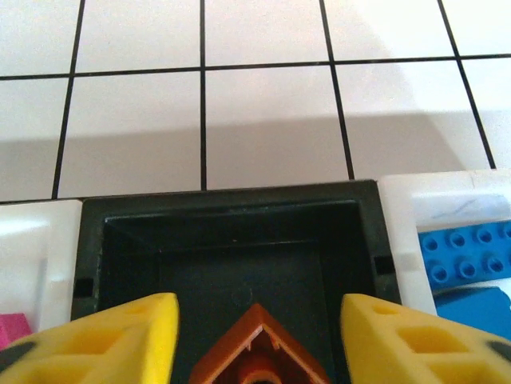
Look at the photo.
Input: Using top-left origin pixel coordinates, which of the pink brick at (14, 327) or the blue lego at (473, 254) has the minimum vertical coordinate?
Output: The blue lego.
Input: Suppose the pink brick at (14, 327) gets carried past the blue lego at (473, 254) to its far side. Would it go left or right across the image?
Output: Right.
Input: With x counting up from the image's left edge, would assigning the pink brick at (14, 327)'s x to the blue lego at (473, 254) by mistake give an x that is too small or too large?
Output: Too small.
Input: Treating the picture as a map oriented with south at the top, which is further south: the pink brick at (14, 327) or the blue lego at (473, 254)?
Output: The blue lego.
